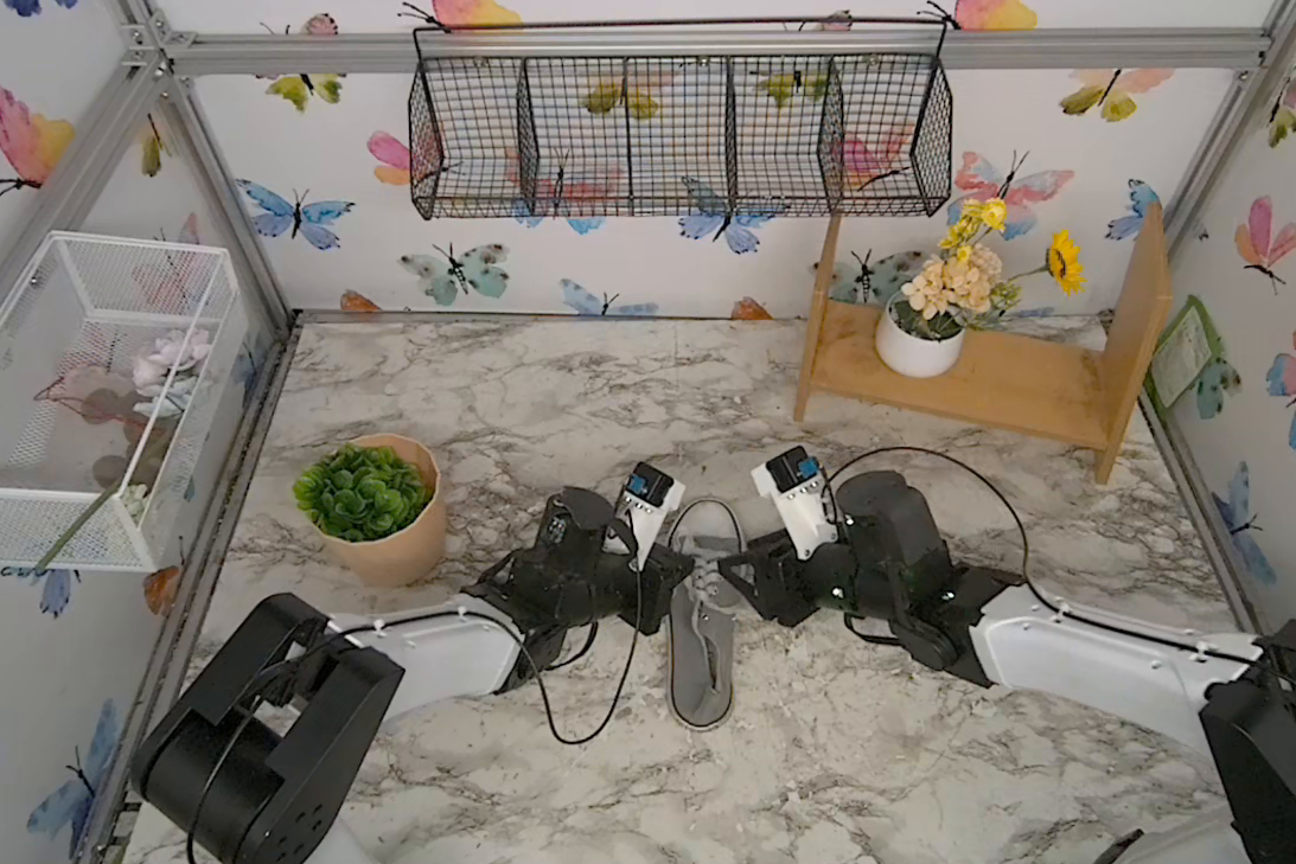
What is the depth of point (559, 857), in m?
0.808
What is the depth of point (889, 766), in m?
0.857
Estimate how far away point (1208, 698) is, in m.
0.477
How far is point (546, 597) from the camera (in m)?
0.727
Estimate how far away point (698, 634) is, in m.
0.893
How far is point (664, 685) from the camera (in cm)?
89.3
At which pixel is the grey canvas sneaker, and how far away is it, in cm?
(701, 637), 89.2 cm
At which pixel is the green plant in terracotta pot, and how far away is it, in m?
(378, 498), 0.905 m
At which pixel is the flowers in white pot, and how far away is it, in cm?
(965, 286), 92.4 cm
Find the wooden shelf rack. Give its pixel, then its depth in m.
(1081, 384), 1.065 m
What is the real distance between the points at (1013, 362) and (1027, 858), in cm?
53.9
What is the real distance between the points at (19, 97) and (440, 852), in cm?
77.7
